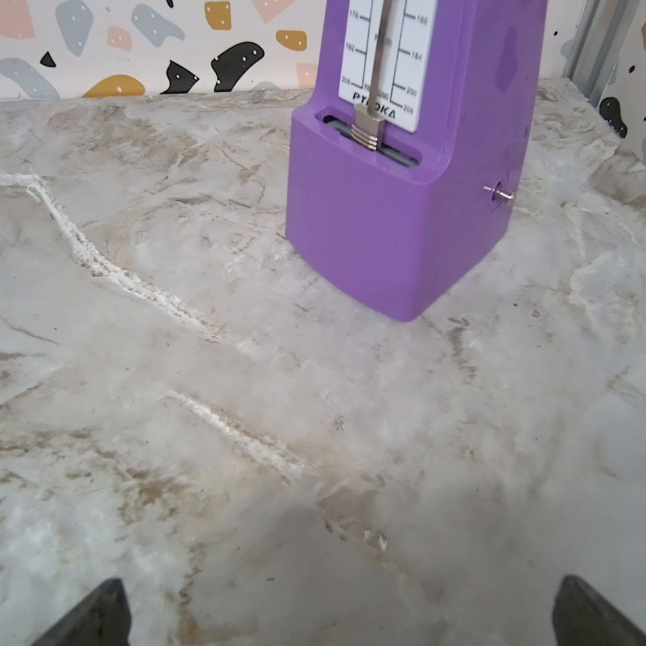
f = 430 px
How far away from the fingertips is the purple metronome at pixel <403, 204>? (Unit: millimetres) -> 135 mm.
